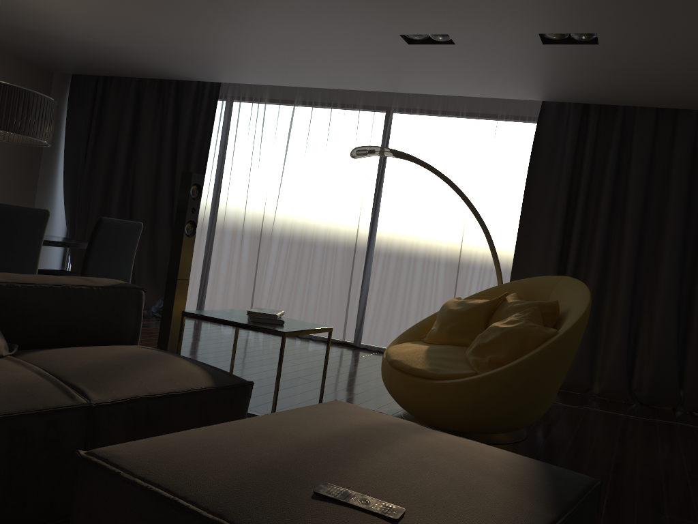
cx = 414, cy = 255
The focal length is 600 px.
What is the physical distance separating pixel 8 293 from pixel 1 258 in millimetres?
1207

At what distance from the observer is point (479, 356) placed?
3.36 m

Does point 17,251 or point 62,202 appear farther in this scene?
point 62,202

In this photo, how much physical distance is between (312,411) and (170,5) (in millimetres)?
3437

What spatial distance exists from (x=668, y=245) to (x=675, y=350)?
876 mm

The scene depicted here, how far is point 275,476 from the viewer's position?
1.39 m

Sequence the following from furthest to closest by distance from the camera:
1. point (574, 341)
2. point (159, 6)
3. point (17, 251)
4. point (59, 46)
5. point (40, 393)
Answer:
point (59, 46) > point (159, 6) > point (17, 251) > point (574, 341) > point (40, 393)

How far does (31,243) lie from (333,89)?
3584mm

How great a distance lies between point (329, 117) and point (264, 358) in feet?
8.96

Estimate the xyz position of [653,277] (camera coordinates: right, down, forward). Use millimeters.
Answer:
(2037, 182, 5123)

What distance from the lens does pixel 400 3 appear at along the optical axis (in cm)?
365

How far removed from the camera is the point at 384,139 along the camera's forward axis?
6166mm

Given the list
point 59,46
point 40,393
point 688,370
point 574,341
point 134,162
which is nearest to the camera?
point 40,393

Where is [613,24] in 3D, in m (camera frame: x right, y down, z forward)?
(1.16, -1.36, 3.52)

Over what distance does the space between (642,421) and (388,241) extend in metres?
2.89

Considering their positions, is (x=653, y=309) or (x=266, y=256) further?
(x=266, y=256)

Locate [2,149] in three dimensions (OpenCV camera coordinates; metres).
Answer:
(-4.34, -1.12, 6.31)

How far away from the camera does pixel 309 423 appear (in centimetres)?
182

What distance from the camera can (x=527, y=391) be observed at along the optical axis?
3078 mm

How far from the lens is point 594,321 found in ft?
17.1

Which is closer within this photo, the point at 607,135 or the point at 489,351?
the point at 489,351

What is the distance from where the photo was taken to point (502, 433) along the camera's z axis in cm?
357

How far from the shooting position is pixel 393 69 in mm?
4932
